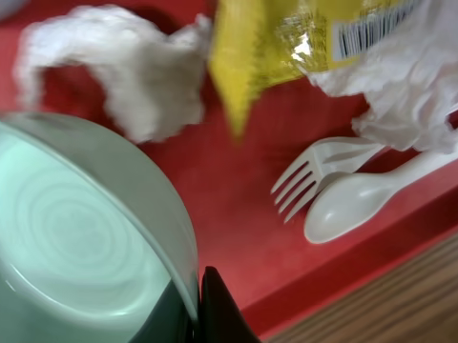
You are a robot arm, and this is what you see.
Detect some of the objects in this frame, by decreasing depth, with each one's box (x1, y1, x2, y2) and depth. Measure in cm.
- crumpled white tissue: [14, 6, 211, 143], 13.6 cm
- yellow plastic wrapper: [209, 0, 420, 136], 10.9 cm

